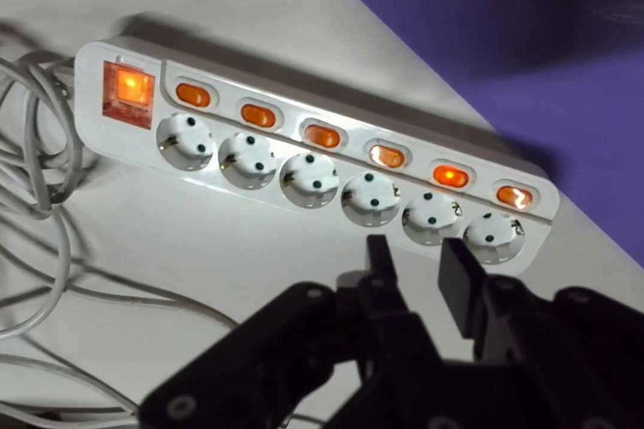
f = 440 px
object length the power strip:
315 mm.
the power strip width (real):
78 mm.
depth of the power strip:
290 mm.
